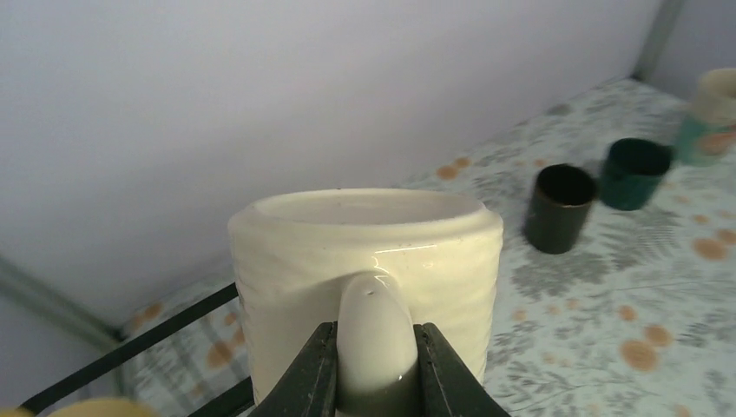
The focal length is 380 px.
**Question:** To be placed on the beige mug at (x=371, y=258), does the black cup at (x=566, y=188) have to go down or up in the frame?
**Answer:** down

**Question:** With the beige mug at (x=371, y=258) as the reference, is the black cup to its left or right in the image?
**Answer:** right

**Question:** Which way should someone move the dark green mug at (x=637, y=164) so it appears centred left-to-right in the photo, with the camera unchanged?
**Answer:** left

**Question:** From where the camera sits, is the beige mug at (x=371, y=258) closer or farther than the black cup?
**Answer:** closer

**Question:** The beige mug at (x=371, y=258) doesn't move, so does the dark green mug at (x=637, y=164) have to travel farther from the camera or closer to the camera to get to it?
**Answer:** closer

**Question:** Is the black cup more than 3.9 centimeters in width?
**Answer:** yep

